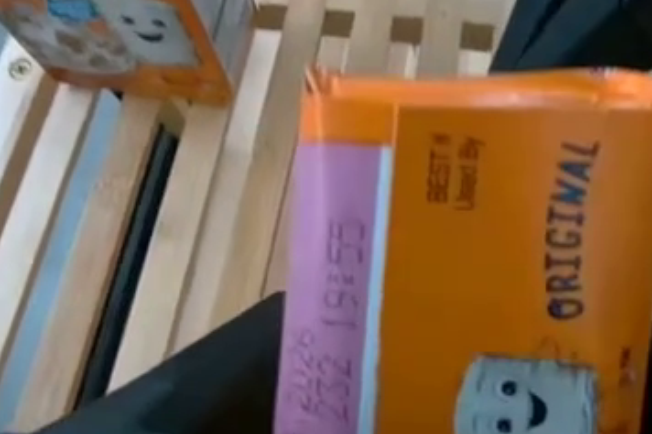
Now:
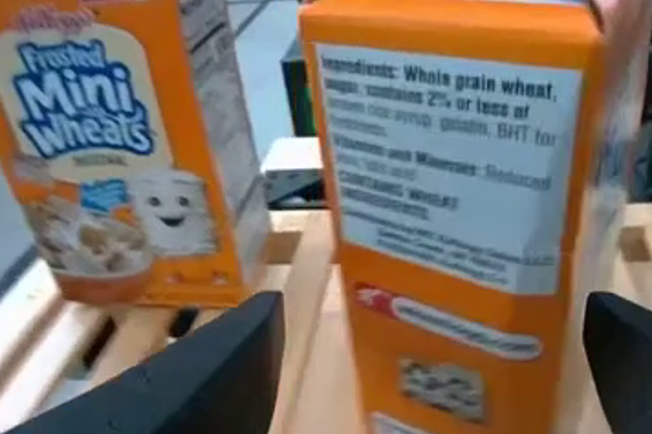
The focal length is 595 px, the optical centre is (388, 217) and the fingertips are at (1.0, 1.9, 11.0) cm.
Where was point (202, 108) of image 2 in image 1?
out of view
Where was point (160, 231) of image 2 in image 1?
[138, 44]
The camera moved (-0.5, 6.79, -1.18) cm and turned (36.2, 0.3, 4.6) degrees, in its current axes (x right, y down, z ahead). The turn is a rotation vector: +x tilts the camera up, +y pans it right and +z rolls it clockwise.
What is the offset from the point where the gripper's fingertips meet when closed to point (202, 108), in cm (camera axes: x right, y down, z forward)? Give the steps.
Same point in image 1: out of view, so can't triangulate
Depth by eye ≈ 17.4 cm
Right of the camera = (x − centre x) × depth / focal length = (202 − 388) × 17.4 / 595 = -5.4 cm
Down from the camera = (y − centre y) × depth / focal length = (108 − 217) × 17.4 / 595 = -3.2 cm
From the fingertips = (right, down, depth) − fingertips = (-5.4, -3.2, 17.4) − (1.0, 1.9, 11.0) = (-6.4, -5.1, 6.4) cm
Between the fingers? no
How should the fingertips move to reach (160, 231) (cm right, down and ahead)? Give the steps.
Same point in image 1: (138, 44)
Lens distortion: small
Without the rotation = (138, 44) rotated by (-36.2, -0.3, -4.6) degrees = (128, 455)
Parallax in y = 455 − 231 = 224 px
Pixels from centre = 455 − 217 = 238 px
Depth = (focal length × move down − pixels from centre × move ahead) / parallax = (595 × 6.79 − 238 × (-1.18)) / 224 = (4040.05 − (-280.84)) / 224 = 4320.89 / 224 = 19.3 cm
Right of the camera = (x − centre x) × depth / focal length = (160 − 388) × 19.3 / 595 = -7.4 cm
Down from the camera = (y − centre y) × depth / focal length = (231 − 217) × 19.3 / 595 = 0.5 cm
From the fingertips = (right, down, depth) − fingertips = (-7.4, 0.5, 19.3) − (1.0, 1.9, 11.0) = (-8.4, -1.4, 8.3) cm
Between the fingers? no
